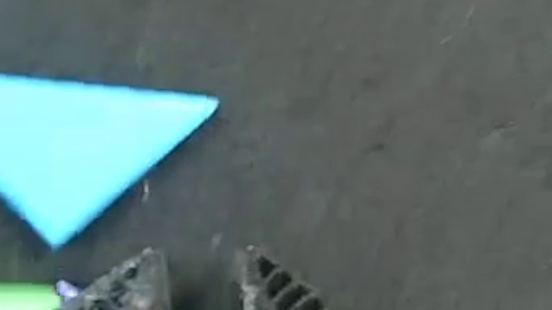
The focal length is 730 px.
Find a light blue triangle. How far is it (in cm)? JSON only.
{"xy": [58, 144], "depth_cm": 12.1}
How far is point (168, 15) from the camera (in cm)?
12.5
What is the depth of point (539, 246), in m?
0.155
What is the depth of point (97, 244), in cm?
12.7
